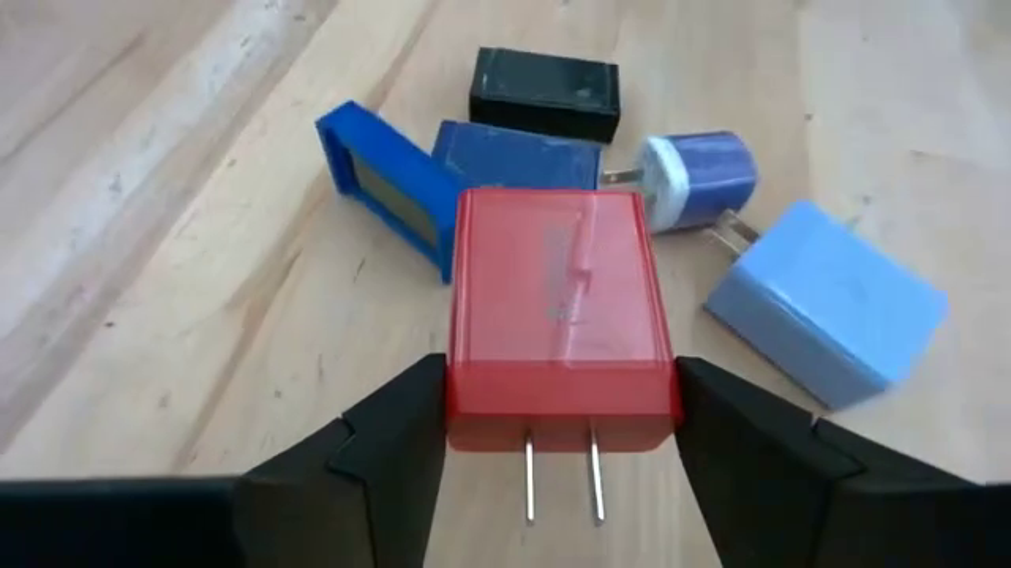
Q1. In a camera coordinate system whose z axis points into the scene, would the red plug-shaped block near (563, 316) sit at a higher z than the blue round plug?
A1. no

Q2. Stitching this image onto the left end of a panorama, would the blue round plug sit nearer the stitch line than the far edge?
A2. yes

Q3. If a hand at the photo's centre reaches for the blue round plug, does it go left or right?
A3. right

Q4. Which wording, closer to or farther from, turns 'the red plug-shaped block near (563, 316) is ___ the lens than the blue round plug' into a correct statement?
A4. closer to

